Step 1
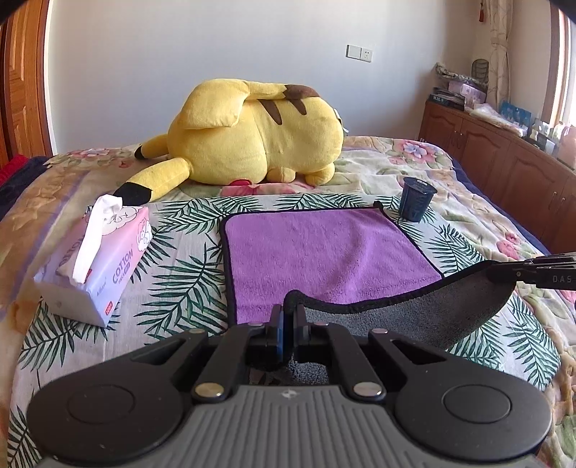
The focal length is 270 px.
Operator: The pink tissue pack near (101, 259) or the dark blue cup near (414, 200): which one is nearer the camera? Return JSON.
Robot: {"value": "pink tissue pack"}
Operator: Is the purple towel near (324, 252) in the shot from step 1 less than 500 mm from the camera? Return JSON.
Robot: {"value": true}
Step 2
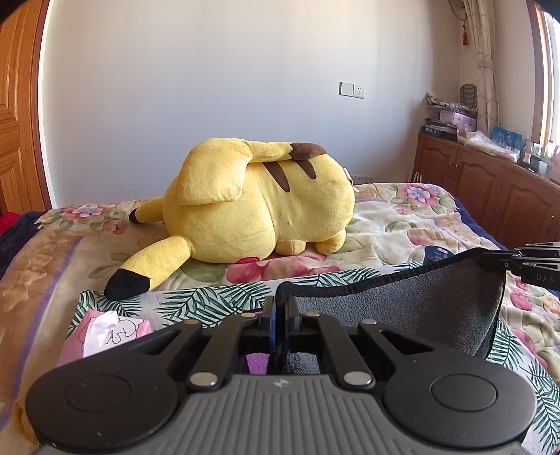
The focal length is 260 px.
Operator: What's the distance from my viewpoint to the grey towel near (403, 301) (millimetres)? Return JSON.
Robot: {"value_mm": 191}
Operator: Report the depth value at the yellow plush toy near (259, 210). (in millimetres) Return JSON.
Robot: {"value_mm": 435}
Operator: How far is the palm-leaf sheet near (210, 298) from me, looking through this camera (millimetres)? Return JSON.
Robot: {"value_mm": 345}
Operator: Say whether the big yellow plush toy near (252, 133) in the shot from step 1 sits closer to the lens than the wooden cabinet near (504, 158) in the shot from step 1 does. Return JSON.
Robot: {"value": true}
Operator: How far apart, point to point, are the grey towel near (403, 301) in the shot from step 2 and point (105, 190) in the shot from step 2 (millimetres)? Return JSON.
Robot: {"value_mm": 1536}
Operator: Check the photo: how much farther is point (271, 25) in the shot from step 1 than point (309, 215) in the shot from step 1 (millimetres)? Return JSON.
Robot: {"value_mm": 617}
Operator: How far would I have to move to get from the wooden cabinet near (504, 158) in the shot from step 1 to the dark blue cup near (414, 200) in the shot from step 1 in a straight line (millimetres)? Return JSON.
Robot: {"value_mm": 1077}
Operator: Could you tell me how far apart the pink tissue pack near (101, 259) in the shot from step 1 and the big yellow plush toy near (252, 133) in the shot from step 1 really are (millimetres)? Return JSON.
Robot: {"value_mm": 362}
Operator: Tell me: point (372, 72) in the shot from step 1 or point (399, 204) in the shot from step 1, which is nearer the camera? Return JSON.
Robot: {"value": "point (399, 204) in the shot from step 1"}
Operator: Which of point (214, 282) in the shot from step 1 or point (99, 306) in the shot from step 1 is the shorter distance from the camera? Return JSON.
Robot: {"value": "point (99, 306) in the shot from step 1"}
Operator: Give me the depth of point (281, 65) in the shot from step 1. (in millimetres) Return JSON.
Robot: {"value_mm": 1173}
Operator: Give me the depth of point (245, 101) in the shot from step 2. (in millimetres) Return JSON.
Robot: {"value_mm": 1190}
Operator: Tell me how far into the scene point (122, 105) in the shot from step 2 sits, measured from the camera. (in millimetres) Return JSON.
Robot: {"value_mm": 1015}
